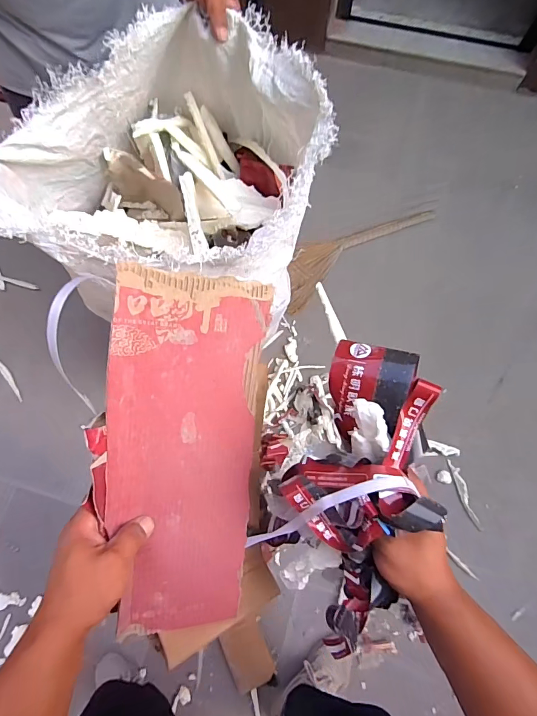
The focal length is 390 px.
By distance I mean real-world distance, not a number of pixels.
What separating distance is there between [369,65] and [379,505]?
2201 mm

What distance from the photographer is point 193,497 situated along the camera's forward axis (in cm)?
44.5

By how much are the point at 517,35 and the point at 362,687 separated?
2.581m

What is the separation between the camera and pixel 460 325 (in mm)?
1676

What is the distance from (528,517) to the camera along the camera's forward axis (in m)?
1.353

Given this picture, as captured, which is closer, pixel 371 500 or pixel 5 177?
pixel 371 500

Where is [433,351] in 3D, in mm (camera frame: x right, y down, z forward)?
(696, -23, 1714)

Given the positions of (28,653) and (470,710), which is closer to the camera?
(28,653)

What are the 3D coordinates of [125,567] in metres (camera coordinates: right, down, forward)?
(-0.140, 0.206, 0.363)

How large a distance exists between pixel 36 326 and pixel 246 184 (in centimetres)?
111.8

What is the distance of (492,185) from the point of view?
1599 millimetres

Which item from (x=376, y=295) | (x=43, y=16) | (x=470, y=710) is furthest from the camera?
(x=376, y=295)

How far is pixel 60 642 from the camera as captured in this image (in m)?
0.314

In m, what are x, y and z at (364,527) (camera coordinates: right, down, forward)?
(0.098, 0.175, 0.397)

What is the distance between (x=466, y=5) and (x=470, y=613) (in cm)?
255.0

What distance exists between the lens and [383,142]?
1.818m

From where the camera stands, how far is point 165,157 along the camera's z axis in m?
0.785

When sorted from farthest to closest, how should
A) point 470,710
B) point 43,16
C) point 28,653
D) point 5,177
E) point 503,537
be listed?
point 503,537 > point 43,16 > point 5,177 > point 470,710 > point 28,653

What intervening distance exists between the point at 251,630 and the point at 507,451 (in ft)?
3.473

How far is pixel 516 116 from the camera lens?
1.789 m

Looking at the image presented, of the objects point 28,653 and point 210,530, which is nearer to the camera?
point 28,653

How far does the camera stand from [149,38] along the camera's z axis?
2.102 ft

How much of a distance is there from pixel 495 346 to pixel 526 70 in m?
1.236
